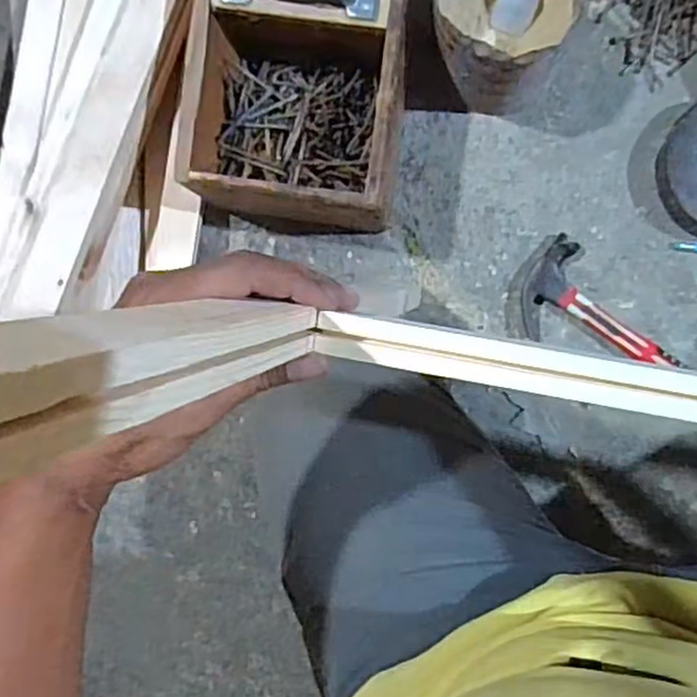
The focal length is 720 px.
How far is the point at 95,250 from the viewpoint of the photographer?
2.305ft

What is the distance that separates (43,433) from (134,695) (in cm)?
74.3

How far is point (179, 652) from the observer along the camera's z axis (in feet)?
2.55

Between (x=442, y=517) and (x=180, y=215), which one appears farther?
(x=180, y=215)

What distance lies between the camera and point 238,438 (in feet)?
2.49

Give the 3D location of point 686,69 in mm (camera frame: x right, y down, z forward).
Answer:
(344, -283, 697)

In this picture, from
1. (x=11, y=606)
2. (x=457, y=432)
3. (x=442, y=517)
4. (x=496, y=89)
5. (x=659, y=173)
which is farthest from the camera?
(x=659, y=173)

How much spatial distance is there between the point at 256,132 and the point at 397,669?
18.50 inches

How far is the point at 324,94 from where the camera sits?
67.9 centimetres

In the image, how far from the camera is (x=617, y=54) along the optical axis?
70.7cm

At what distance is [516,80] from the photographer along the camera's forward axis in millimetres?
609

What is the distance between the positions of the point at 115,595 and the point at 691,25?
2.709 feet

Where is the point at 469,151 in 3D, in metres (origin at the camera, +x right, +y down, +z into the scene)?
(0.125, -0.198, 0.721)

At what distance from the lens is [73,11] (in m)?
0.72

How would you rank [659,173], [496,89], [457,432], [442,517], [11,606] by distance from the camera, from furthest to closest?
[659,173] > [496,89] > [457,432] > [442,517] > [11,606]

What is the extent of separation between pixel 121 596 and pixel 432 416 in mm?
413

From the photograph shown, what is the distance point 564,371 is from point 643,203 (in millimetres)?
449

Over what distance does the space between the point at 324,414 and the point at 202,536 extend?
269 mm

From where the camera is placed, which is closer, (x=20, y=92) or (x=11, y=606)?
(x=11, y=606)

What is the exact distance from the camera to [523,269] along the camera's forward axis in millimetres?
712

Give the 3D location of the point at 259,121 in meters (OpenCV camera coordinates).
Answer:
(-0.077, -0.206, 0.677)

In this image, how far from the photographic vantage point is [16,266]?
27.97 inches
